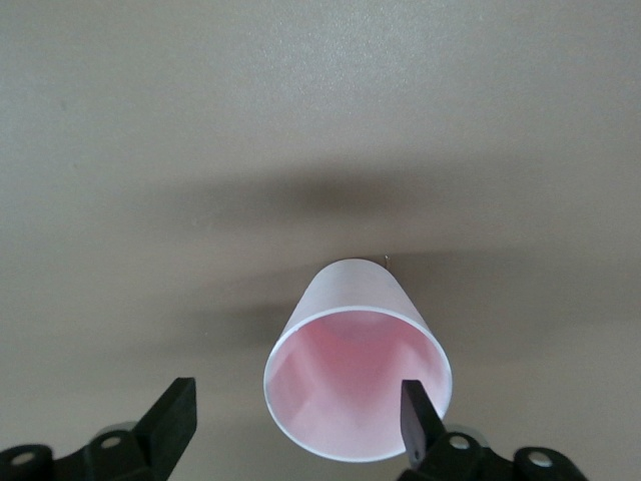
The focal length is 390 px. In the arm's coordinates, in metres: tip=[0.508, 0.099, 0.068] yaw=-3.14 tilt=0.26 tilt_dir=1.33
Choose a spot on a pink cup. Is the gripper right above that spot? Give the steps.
Pink cup: pixel (355, 338)
Spot straight below the gripper: (307, 342)
Error right in the picture ≈ 0.025 m
Error up in the picture ≈ -0.020 m
Picture right, in the arm's axes = (cos(yaw), sin(yaw)) = (cos(-3.14), sin(-3.14)) = (-1.000, -0.002)
Picture up, in the arm's axes = (-sin(yaw), cos(yaw)) = (0.002, -1.000)
Move = error right × picture right + error up × picture up = 0.025 × (-1.000, -0.002) + (-0.020) × (0.002, -1.000) = (-0.025, 0.020) m
New position = tip + move = (0.508, 0.099) + (-0.025, 0.020) = (0.483, 0.119) m
Distance to move = √((-0.025)² + 0.020²) = 0.032 m
Lined up (within 0.02 m)? 0.032 ≥ 0.02, so no
